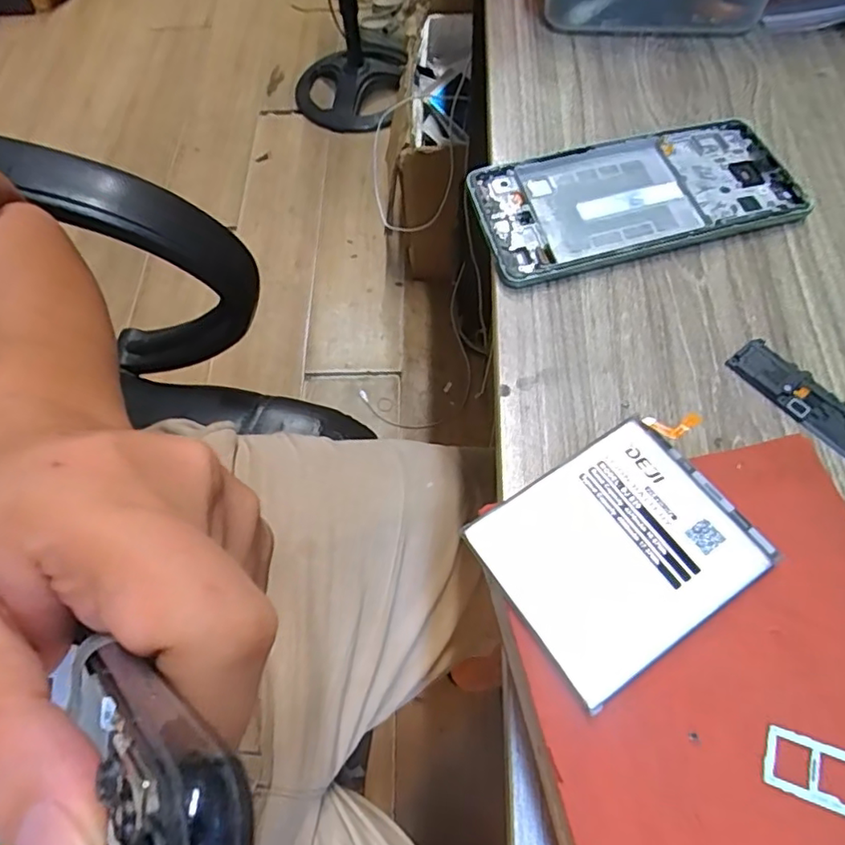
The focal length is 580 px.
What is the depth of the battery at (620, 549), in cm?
17.7
